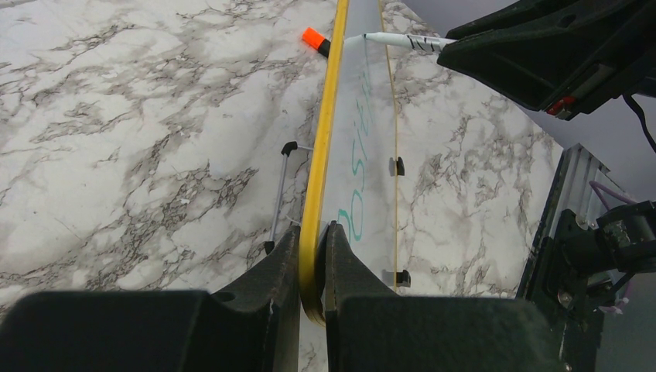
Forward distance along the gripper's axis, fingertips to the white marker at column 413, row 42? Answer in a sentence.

Moving straight along its axis, the tool tip reaches the level of the white marker at column 413, row 42 after 162 millimeters.

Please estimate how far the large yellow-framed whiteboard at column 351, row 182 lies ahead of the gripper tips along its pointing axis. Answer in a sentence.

Along the gripper's pointing direction, the large yellow-framed whiteboard at column 351, row 182 lies ahead of the fingertips by 45 millimeters.

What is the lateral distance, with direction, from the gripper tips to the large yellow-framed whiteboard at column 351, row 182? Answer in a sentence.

The left-right offset of the large yellow-framed whiteboard at column 351, row 182 with respect to the end effector is 19 millimeters right.

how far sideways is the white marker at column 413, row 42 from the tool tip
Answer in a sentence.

With respect to the gripper tips, the lateral displacement of the white marker at column 413, row 42 is 70 millimeters right.

